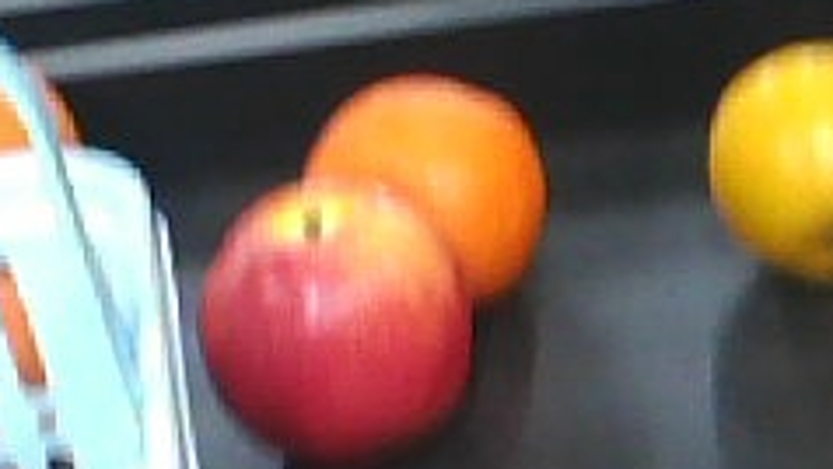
After applying np.flipud to the image, which would appear lower, the lemon or the red apple?
the lemon
After img = np.flipud(img), which side of the red apple is the lemon on, right or left?
right
After turning the image 90 degrees counterclockwise, is the lemon above or below the red apple?
above
If a horizontal line swept up the image from its bottom edge, which would it touch first, the lemon or the red apple?
the red apple
